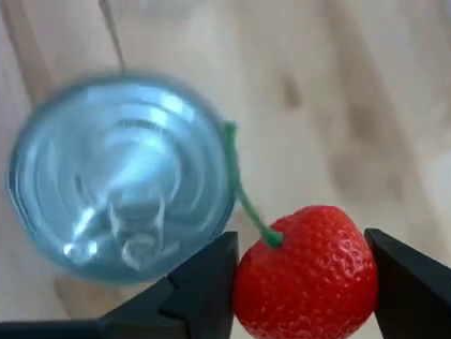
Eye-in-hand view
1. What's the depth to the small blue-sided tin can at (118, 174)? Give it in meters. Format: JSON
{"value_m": 0.138}
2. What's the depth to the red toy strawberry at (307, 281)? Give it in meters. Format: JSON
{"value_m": 0.083}
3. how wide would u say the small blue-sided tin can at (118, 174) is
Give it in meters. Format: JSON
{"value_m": 0.080}
